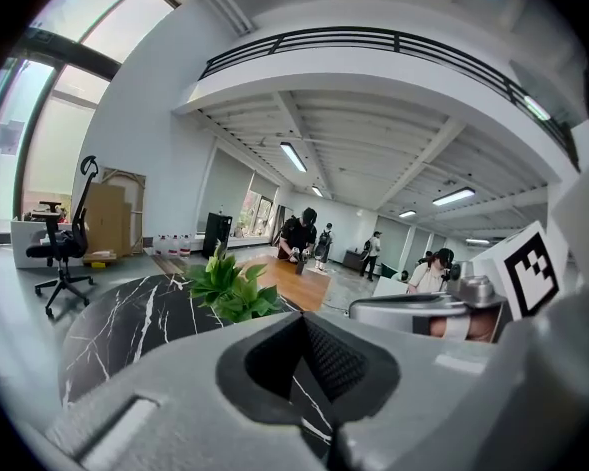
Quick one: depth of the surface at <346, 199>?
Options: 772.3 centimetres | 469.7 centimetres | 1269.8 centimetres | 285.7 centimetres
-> 469.7 centimetres
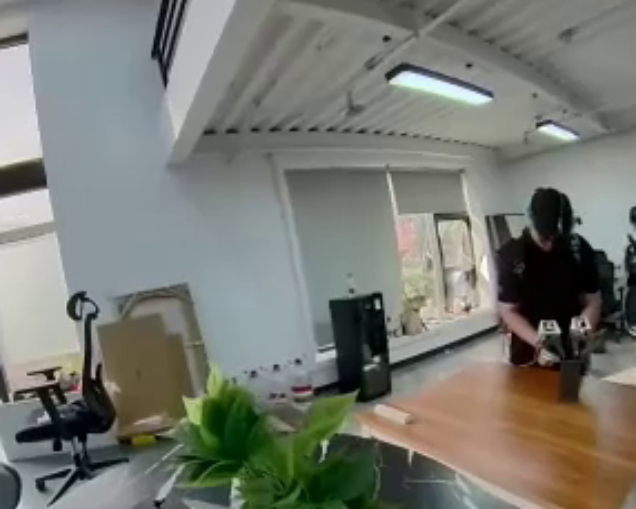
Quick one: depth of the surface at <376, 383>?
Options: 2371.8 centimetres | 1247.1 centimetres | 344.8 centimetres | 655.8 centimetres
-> 344.8 centimetres
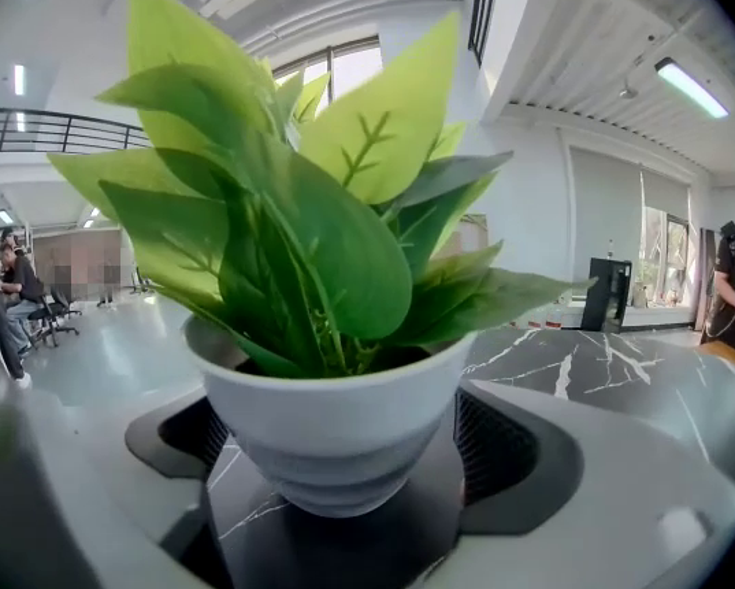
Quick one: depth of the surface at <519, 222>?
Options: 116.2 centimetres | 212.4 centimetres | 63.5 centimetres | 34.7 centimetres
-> 212.4 centimetres
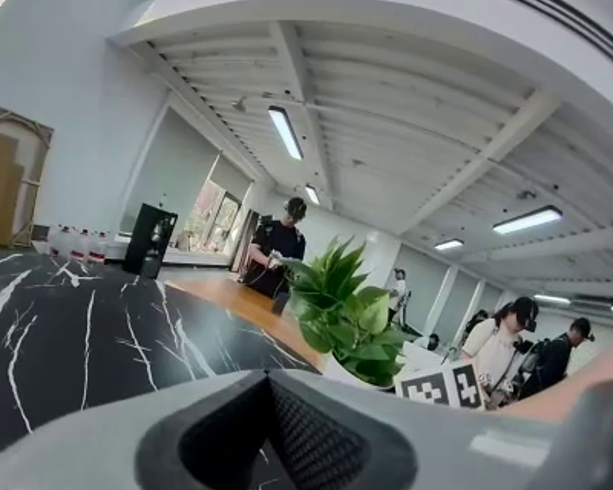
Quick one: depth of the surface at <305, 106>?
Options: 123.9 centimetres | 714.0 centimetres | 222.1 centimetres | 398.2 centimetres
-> 222.1 centimetres
